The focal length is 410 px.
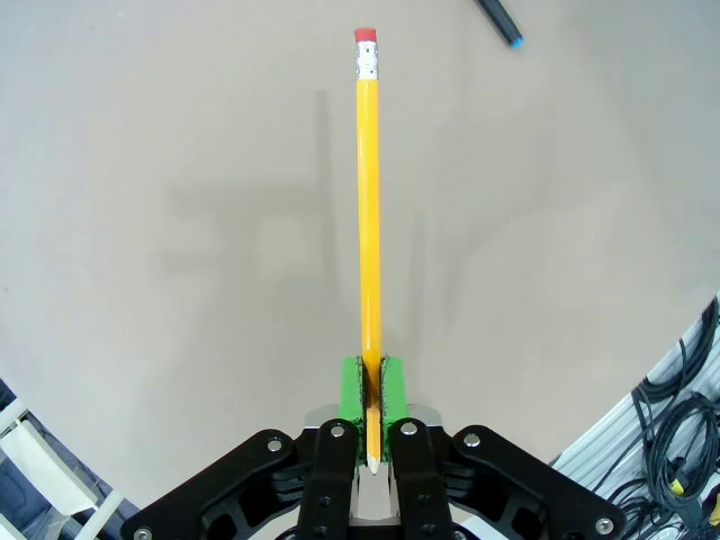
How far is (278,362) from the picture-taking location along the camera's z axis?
0.232 m

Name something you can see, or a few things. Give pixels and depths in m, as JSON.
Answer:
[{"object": "eraser", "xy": [365, 36], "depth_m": 0.113}]

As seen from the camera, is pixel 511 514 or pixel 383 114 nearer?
pixel 511 514

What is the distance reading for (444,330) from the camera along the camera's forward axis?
234mm

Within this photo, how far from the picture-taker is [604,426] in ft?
1.449

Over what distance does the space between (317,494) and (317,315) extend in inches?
5.82

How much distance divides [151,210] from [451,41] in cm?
18.6

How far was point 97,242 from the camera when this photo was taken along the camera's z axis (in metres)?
0.203

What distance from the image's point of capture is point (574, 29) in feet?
0.616

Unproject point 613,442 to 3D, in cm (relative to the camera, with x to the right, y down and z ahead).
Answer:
(35.1, 23.1, 45.4)

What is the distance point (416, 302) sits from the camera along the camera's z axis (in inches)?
8.96

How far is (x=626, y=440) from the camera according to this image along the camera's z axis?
1.500ft

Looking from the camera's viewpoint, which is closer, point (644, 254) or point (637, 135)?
point (637, 135)

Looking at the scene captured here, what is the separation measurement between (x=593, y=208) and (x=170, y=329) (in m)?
0.265

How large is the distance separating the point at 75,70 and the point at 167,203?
0.103 m

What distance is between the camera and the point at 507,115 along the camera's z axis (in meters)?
0.201

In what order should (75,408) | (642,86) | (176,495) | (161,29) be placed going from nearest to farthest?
(176,495), (161,29), (642,86), (75,408)

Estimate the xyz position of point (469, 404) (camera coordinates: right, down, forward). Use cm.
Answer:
(7.2, 8.4, 25.1)
